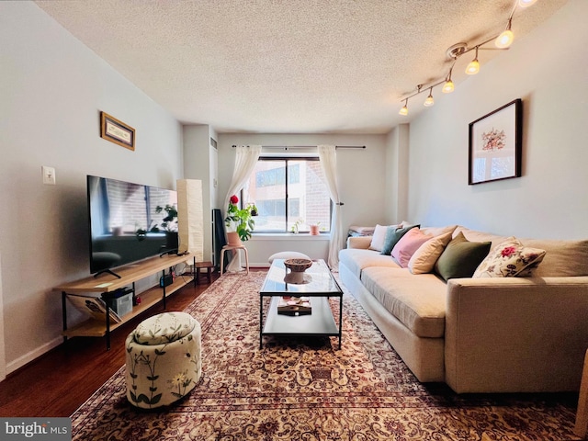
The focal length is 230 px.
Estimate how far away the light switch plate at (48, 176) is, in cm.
167.7
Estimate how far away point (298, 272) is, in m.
2.128
